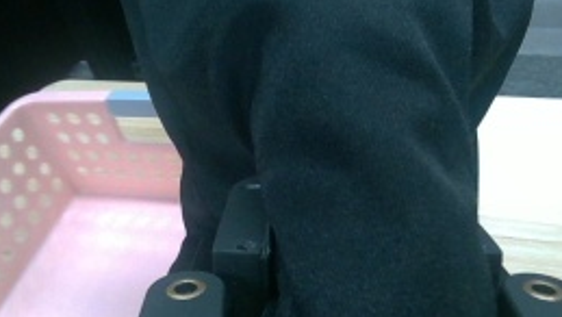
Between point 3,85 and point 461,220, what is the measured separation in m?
1.463

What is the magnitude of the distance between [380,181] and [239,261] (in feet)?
0.087

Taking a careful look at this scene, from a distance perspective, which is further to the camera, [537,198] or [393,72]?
[537,198]

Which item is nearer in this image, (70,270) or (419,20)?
(419,20)

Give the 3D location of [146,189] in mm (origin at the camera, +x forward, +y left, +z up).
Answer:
(337, 95, -23)

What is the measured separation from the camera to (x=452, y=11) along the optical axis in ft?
0.250

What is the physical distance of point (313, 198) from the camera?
0.231 ft

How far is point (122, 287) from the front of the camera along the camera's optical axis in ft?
0.957

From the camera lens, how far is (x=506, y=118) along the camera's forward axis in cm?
34.7

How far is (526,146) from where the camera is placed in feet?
1.062

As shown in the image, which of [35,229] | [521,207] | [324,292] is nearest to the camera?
[324,292]

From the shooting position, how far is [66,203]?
0.346 meters

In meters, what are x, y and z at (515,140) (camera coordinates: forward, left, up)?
(0.330, -0.167, 0.013)

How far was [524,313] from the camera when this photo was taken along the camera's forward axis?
65 mm

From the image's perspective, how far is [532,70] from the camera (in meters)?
1.448

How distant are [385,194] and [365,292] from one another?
0.014 metres

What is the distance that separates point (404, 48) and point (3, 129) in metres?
0.294

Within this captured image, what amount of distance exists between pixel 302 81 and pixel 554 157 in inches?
11.84

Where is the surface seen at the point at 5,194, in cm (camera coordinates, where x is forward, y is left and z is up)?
(29.5, 17.0, -2.2)

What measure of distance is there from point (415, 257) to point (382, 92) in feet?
0.080

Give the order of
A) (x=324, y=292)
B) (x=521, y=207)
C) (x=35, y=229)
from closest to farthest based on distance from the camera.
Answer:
(x=324, y=292), (x=521, y=207), (x=35, y=229)

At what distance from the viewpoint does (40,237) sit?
322mm
